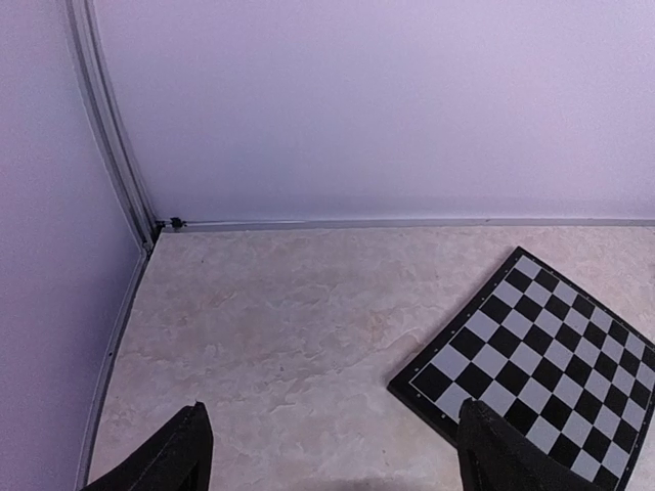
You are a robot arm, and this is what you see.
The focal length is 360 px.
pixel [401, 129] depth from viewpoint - 453 mm.
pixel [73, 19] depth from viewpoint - 294 mm.
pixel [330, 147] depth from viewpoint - 471 mm.
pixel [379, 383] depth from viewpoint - 346 mm.
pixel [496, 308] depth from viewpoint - 389 mm.
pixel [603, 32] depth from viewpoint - 329 mm.
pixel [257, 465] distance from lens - 285 mm.
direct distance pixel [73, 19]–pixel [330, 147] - 379 mm.
